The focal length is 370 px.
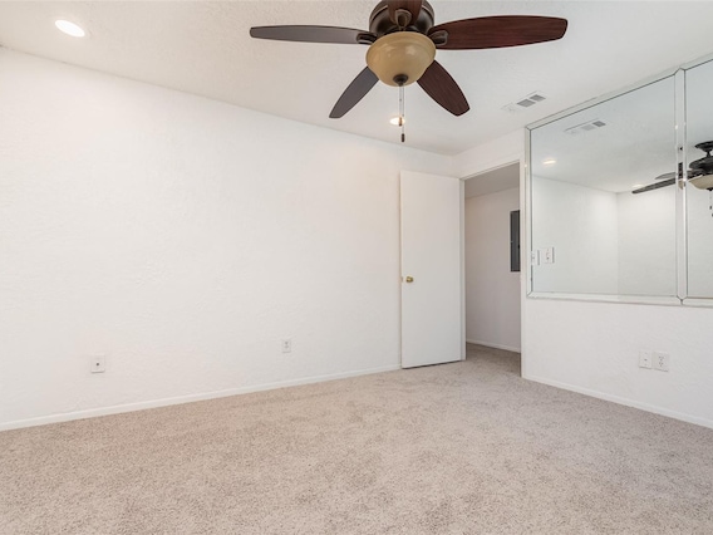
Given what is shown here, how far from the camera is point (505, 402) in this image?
2.80 metres

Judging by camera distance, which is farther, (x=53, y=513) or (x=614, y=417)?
(x=614, y=417)

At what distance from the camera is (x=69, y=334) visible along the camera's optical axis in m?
2.46

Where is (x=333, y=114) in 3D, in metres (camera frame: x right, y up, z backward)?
(-0.15, 0.96, -2.34)

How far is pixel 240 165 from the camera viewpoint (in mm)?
3089

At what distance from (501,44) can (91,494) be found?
2665mm

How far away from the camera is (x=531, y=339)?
136 inches

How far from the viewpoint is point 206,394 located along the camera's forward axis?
2889 millimetres

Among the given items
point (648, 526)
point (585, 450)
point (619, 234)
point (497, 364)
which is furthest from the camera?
point (497, 364)

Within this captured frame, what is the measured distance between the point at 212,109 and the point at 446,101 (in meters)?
1.90

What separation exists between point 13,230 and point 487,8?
307 cm

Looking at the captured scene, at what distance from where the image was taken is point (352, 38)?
1.63 meters

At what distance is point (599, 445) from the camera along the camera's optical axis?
2.10m

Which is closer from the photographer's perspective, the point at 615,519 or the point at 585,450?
the point at 615,519

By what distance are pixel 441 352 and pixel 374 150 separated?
2.26 meters

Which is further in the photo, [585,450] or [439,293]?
[439,293]

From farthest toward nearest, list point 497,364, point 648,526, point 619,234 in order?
point 497,364, point 619,234, point 648,526

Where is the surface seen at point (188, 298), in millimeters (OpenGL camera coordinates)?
(-1284, -235, -2849)

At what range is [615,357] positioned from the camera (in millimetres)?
2854

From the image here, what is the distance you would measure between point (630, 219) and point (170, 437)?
140 inches

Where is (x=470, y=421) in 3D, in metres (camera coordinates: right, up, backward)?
(0.74, -1.00, -2.42)

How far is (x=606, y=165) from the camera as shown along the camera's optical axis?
3.06m

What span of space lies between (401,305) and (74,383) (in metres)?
2.75
